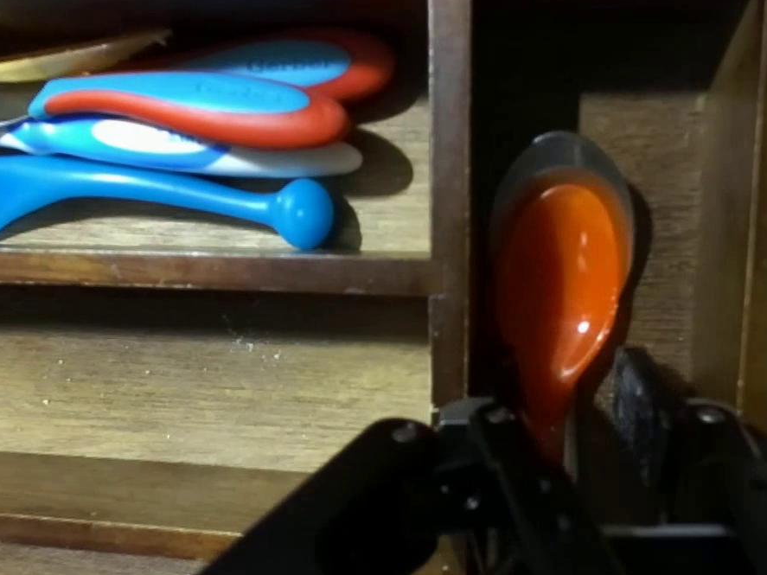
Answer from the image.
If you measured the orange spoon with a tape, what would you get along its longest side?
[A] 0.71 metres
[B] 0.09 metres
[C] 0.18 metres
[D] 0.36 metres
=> B
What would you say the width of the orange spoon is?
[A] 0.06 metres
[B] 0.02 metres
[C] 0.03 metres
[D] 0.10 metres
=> C
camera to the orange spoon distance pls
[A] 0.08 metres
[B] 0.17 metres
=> B
